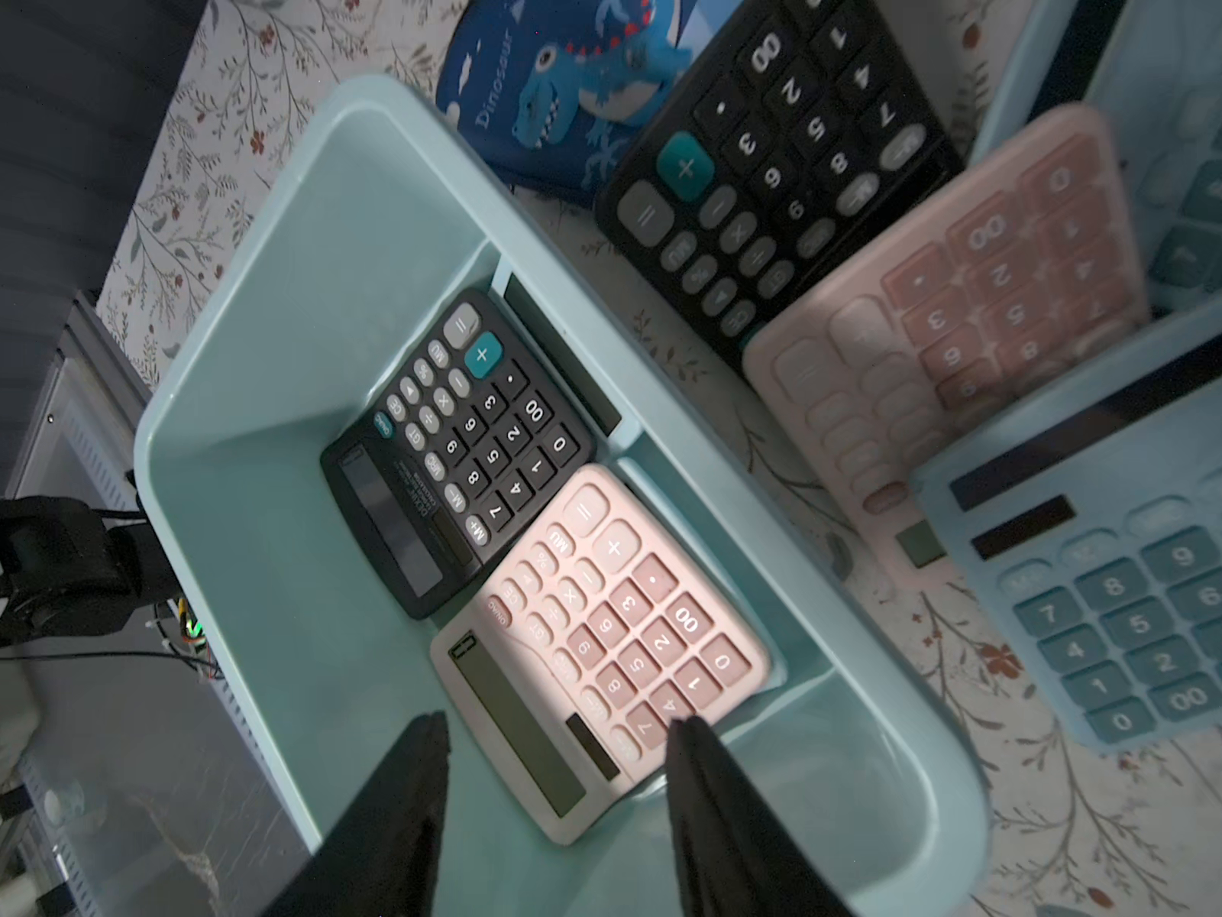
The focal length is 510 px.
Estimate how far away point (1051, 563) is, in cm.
19.5
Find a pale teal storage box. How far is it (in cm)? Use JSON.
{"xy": [389, 221], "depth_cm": 23.2}
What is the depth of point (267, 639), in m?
0.24
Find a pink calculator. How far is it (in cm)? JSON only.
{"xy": [1000, 284], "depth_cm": 17.1}
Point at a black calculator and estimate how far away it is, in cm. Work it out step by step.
Pixel: (460, 453)
Endpoints: (362, 546), (539, 363)
Size in pixels = sqrt((539 - 362)^2 + (546 - 363)^2) = 255 px
True size ≈ 14.8 cm
Depth = focal length * true size / size in pixels = 510 * 14.8 / 255 = 29.6 cm
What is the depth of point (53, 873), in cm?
58.9
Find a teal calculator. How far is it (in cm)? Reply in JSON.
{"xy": [1122, 510], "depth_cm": 18.5}
